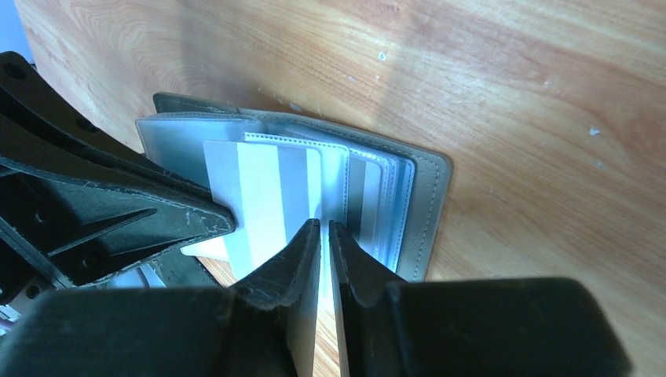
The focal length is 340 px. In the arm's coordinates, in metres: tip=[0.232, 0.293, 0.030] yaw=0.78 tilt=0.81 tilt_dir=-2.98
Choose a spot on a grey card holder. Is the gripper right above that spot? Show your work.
Grey card holder: pixel (433, 168)
Where the gripper would land: (324, 222)
Error right in the image ≈ 0.042 m
Error up in the image ≈ 0.033 m
Image right, in the arm's axes = (cos(yaw), sin(yaw)) = (cos(0.78), sin(0.78)) = (0.711, 0.703)
Image up, in the arm's axes = (-sin(yaw), cos(yaw)) = (-0.703, 0.711)
Move = error right · image right + error up · image up = 0.042 · (0.711, 0.703) + 0.033 · (-0.703, 0.711) = (0.007, 0.053) m
Target = tip + move = (0.232, 0.293) + (0.007, 0.053) = (0.239, 0.346) m
Length of the move = √(0.007² + 0.053²) = 0.053 m
Lined up (within 0.02 m)? 0.053 ≥ 0.02, so no
